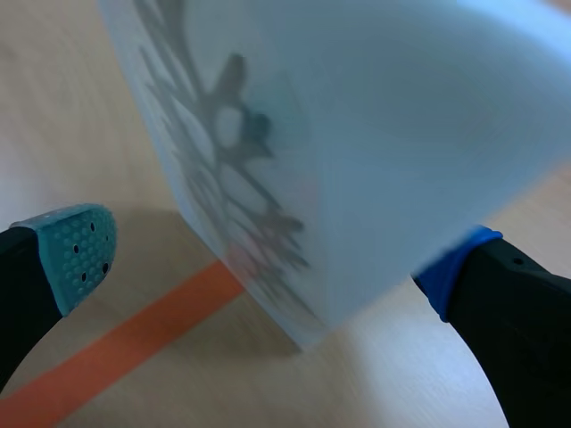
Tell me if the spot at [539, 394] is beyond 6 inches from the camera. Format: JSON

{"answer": false}

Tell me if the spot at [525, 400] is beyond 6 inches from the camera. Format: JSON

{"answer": false}

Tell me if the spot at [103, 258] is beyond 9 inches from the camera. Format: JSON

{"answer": false}

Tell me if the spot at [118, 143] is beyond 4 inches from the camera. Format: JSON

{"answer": true}

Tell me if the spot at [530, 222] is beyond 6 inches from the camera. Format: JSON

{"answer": true}

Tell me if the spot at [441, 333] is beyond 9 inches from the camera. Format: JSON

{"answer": false}

